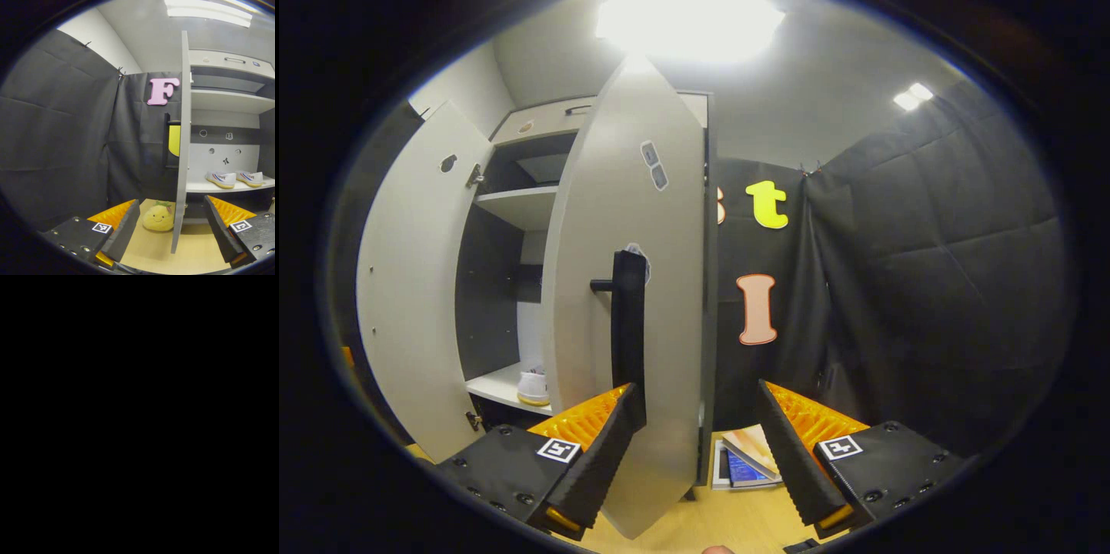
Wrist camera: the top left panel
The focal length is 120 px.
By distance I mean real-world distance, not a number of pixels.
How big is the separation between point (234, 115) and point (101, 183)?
126.1 centimetres

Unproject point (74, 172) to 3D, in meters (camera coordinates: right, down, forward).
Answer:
(-0.500, 0.285, 0.809)

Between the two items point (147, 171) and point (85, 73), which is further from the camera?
point (147, 171)

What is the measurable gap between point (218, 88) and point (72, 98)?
1050 mm

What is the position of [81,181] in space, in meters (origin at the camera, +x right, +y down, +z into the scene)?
(-0.476, 0.378, 0.852)

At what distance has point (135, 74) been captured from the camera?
4.234ft

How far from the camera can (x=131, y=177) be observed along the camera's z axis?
114.4 centimetres

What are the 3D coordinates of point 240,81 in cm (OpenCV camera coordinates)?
(56.4, -39.1, 44.9)

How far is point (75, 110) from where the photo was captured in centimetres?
82.9

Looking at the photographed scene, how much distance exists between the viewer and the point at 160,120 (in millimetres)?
1137

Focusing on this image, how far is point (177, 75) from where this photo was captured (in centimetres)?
112.1

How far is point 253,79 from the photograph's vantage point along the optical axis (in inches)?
14.45

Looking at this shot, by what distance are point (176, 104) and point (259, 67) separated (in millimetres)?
848

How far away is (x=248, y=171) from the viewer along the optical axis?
0.520 metres

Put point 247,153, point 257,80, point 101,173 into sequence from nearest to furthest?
point 257,80
point 247,153
point 101,173

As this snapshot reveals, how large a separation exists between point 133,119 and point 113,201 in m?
1.009

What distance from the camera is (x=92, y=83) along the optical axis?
0.945 meters

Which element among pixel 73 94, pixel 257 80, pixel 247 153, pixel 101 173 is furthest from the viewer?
pixel 101 173

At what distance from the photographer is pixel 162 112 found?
1139mm

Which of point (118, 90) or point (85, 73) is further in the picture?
point (118, 90)

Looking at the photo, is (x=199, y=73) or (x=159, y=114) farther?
(x=159, y=114)

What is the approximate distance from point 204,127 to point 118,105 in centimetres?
88.8

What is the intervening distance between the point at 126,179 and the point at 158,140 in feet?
1.750
